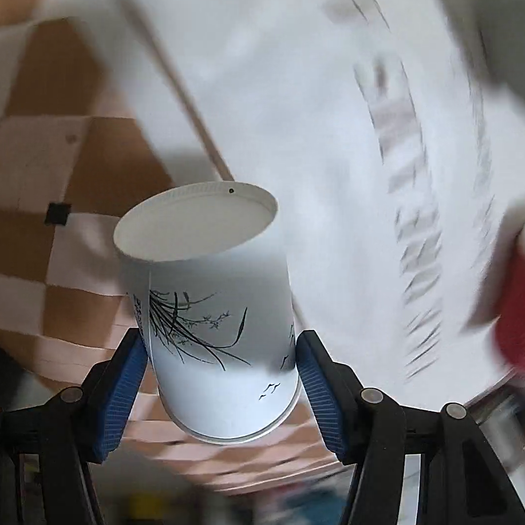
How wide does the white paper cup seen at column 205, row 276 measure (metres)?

0.051 m

